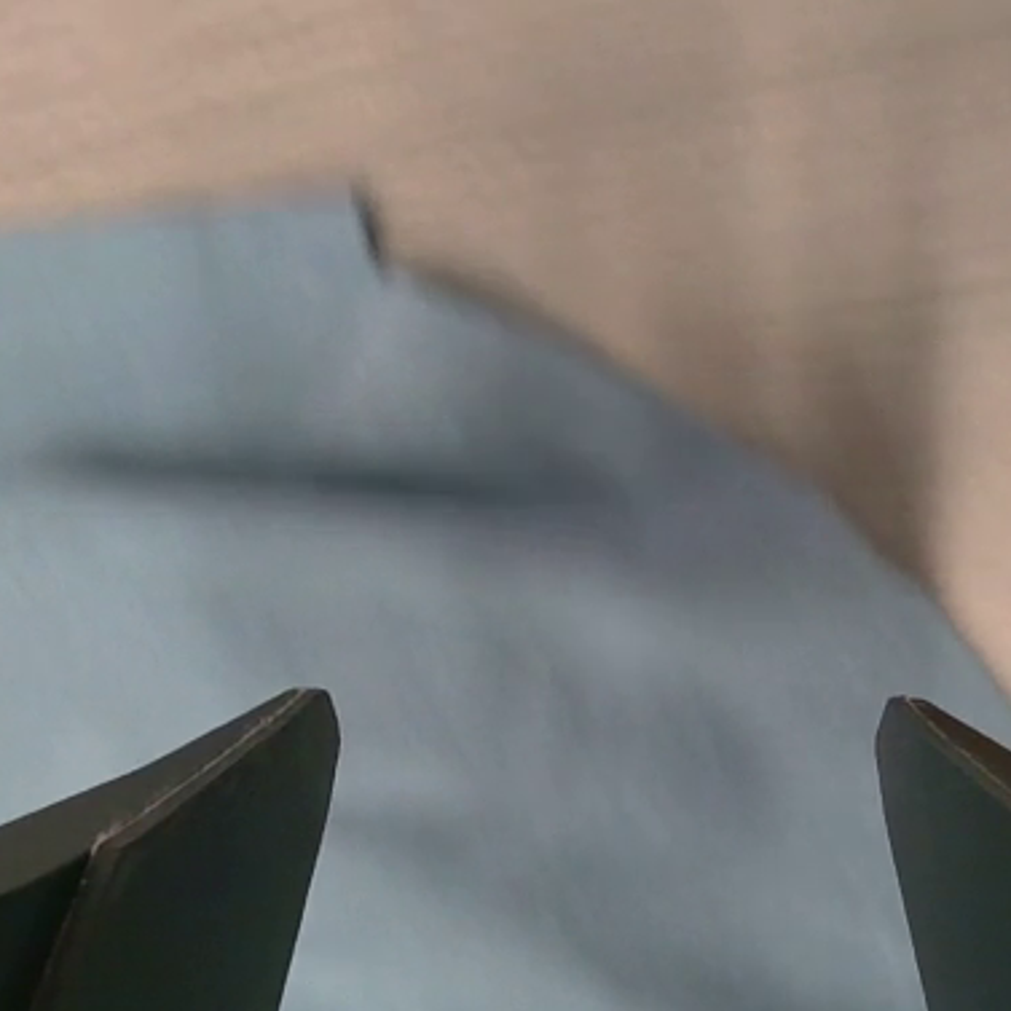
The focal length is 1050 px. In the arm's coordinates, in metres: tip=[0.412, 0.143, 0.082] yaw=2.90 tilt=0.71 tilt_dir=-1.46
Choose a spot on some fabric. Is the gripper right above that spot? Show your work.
Fabric: at (105, 484)
Spot straight below the gripper: (696, 620)
Offset right in the picture ≈ -0.137 m
Offset up in the picture ≈ 0.023 m
Picture right, in the arm's axes = (cos(yaw), sin(yaw)) = (cos(2.90), sin(2.90)) = (-0.971, 0.239)
Picture up, in the arm's axes = (-sin(yaw), cos(yaw)) = (-0.239, -0.971)
Move = offset right · picture right + offset up · picture up = -0.137 · (-0.971, 0.239) + 0.023 · (-0.239, -0.971) = (0.128, -0.055) m
New position = tip + move = (0.412, 0.143) + (0.128, -0.055) = (0.540, 0.088) m
Length of the move = √(0.128² + (-0.055)²) = 0.139 m
Lined up (within 0.02 m)? 0.139 ≥ 0.02, so no
